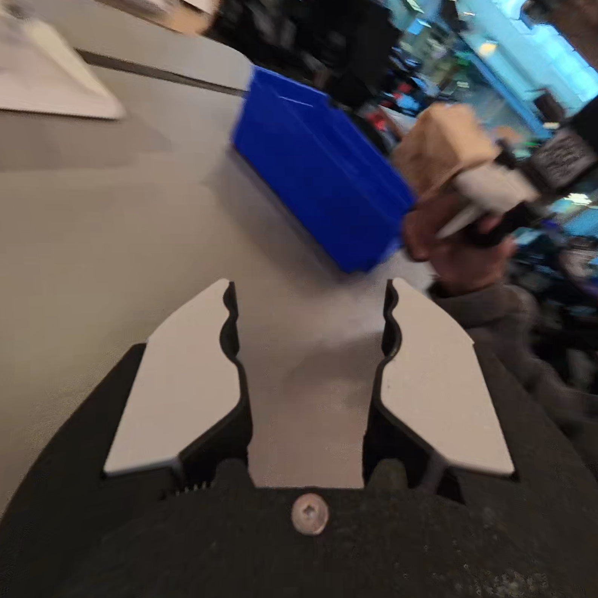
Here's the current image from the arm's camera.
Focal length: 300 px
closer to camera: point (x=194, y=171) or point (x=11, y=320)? point (x=11, y=320)
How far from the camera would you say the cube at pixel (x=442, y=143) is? 6.8 inches
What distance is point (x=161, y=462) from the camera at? 2.4 inches
